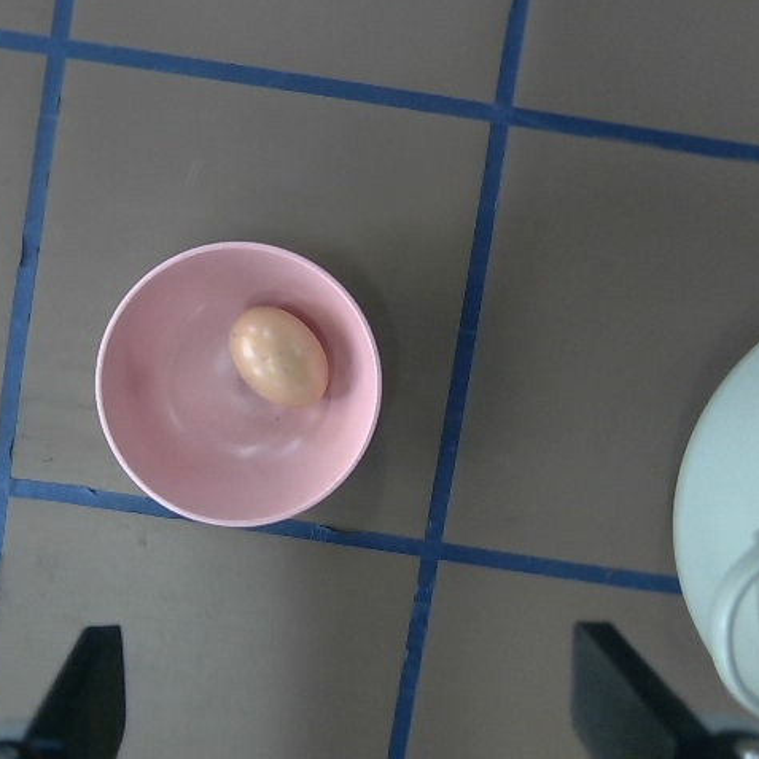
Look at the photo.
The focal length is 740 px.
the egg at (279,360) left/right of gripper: left
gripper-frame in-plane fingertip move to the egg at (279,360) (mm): 16 to the left / 44 up
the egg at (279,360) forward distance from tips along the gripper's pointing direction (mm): 222
